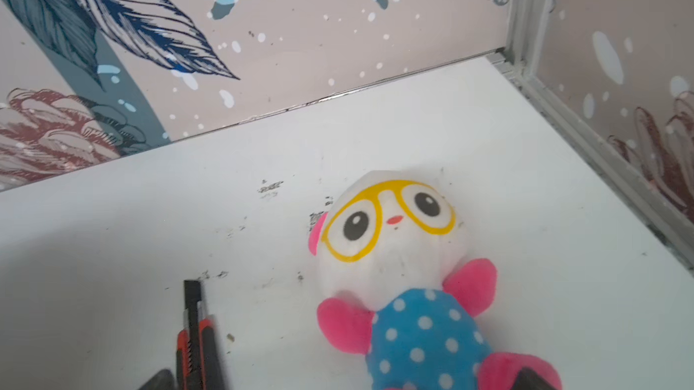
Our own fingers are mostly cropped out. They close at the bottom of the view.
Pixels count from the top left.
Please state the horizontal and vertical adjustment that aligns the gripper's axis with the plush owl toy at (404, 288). Right: 41 mm, down: 63 mm.
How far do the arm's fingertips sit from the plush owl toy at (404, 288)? 131 mm.
